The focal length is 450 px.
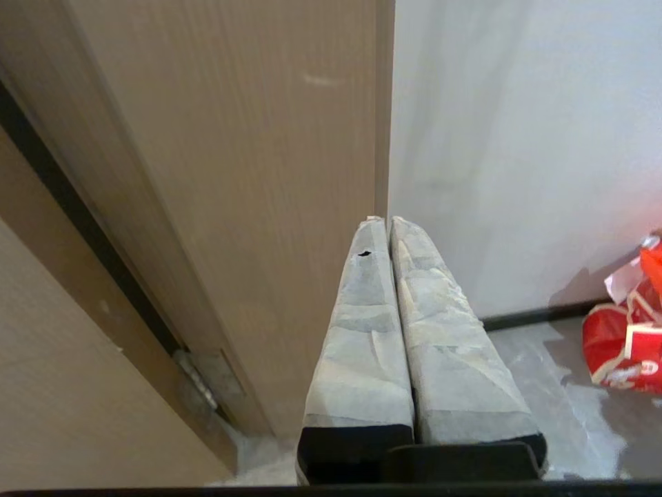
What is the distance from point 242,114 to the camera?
12.40 inches

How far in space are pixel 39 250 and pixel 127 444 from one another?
14.04 inches

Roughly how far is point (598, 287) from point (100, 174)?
2.980ft

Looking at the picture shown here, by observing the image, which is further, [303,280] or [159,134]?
[303,280]

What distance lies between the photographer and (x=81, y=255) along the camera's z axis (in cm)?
37.5

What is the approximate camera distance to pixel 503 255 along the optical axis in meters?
0.756

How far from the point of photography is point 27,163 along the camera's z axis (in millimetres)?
319

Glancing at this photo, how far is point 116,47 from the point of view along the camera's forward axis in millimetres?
274

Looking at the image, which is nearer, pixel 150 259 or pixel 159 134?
pixel 159 134

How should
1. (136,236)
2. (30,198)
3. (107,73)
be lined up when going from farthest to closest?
(136,236) → (30,198) → (107,73)

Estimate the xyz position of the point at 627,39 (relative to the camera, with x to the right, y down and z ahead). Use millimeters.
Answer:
(327, -231, 483)

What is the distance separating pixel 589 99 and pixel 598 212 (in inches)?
9.42

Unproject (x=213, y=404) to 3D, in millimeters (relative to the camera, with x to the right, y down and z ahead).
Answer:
(-173, 232, 671)

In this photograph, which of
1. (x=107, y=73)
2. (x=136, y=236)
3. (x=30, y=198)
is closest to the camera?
(x=107, y=73)

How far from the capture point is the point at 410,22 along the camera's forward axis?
0.440m

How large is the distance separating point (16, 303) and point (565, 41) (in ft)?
1.877

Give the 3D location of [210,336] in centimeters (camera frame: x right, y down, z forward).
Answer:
(-14.1, 10.4, 53.4)

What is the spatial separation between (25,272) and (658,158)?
768 mm

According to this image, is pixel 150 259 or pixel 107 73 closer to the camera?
pixel 107 73

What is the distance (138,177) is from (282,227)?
0.122m

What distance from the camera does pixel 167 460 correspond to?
2.093ft

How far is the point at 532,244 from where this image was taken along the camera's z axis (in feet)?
2.448

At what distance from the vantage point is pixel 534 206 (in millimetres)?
672
